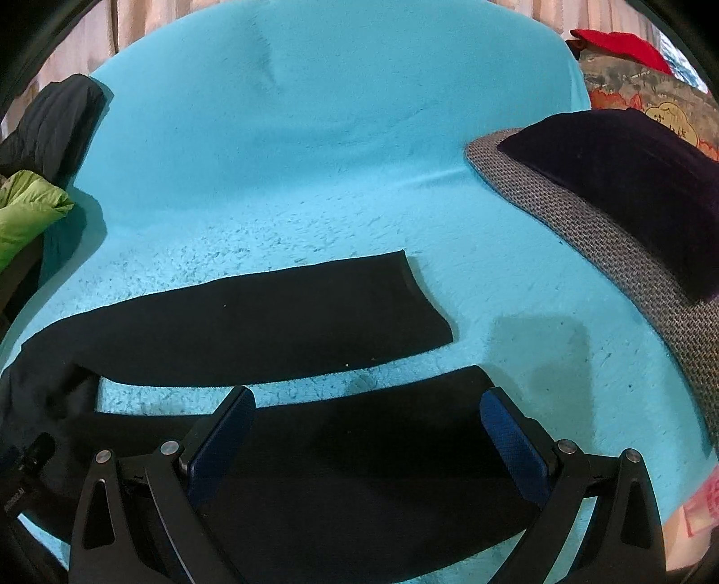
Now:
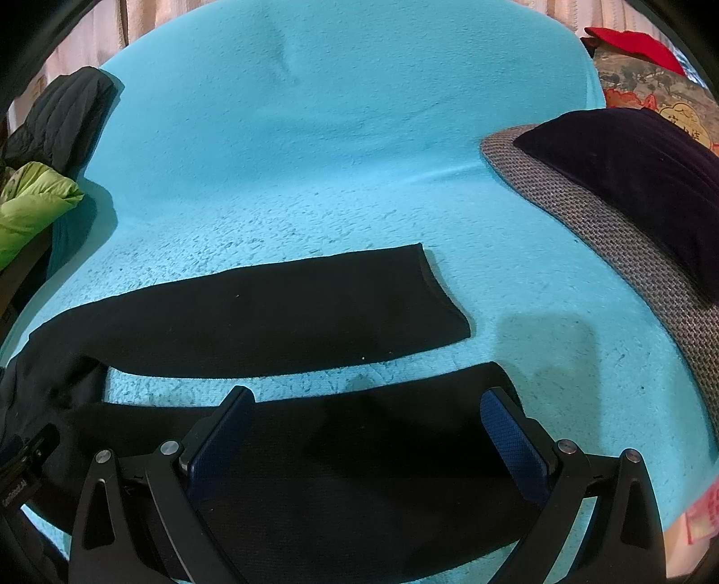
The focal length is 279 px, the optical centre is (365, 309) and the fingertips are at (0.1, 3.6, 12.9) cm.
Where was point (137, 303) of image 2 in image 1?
[128, 313]
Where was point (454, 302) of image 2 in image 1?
[436, 307]
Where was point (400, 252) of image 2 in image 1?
[383, 259]
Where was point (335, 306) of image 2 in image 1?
[319, 314]
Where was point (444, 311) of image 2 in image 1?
[426, 317]
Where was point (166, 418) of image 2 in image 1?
[159, 425]
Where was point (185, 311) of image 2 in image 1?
[174, 321]
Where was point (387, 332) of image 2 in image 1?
[371, 339]
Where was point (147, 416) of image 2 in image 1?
[140, 424]
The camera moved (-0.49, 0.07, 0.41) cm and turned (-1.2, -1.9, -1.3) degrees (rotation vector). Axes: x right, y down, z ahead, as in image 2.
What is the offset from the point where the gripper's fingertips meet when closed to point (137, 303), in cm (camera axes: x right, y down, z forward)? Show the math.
Same point in image 1: (128, 313)
Lens distortion: too large to triangulate
Depth by eye: about 22.1 cm
Right of the camera: about -24.1 cm
Down from the camera: about -0.6 cm
Offset = (right, down, depth) - fingertips = (-24.1, -0.6, 22.1) - (0.1, 3.6, 12.9) = (-24.2, -4.2, 9.2) cm
Between the fingers? no
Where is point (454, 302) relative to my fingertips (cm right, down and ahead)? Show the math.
Same point in image 1: (436, 307)
Lens distortion: small
Corrected for the turn = (436, 307) rotated by (1.2, 1.9, 1.3) degrees = (446, 303)
Shift in x = 446 - 454 = -8 px, too small to triangulate
Depth by eye: about 22.7 cm
Right of the camera: about 7.5 cm
Down from the camera: about -0.6 cm
Offset = (right, down, depth) - fingertips = (7.5, -0.6, 22.7) - (0.1, 3.6, 12.9) = (7.4, -4.2, 9.8) cm
Between the fingers? no
